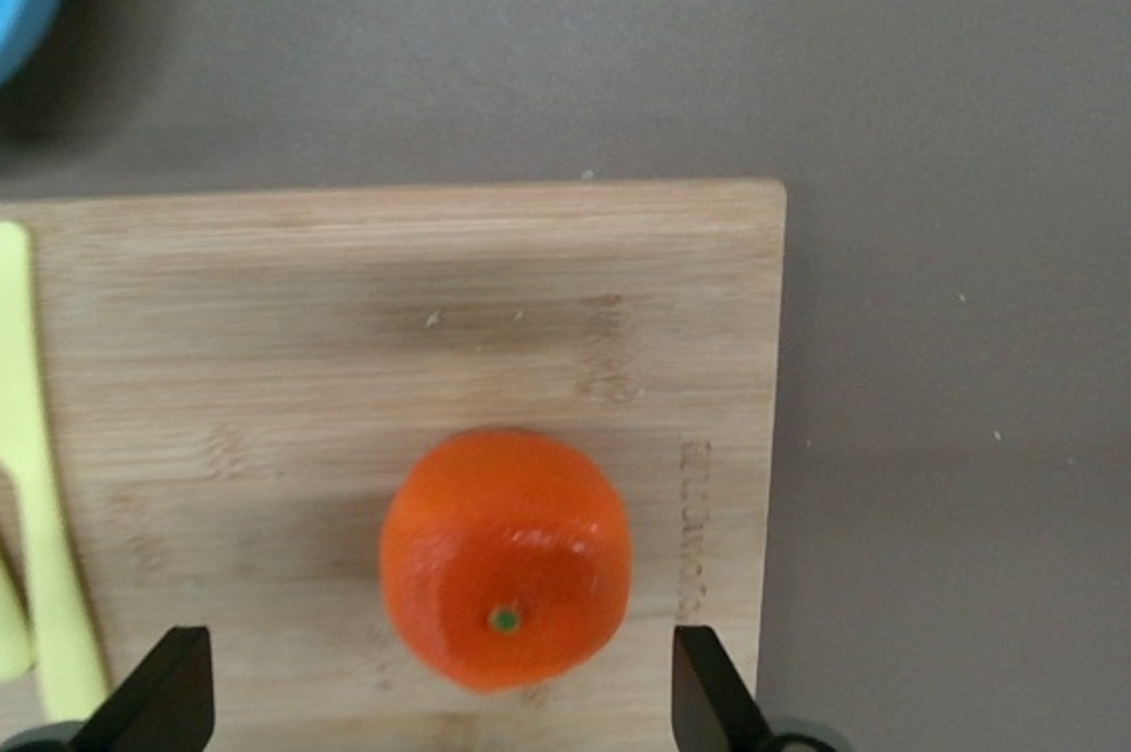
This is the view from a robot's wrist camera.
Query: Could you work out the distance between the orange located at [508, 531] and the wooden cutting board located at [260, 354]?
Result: About 97 mm
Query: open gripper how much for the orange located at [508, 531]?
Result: About 70 mm
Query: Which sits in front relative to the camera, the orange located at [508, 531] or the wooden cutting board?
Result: The orange
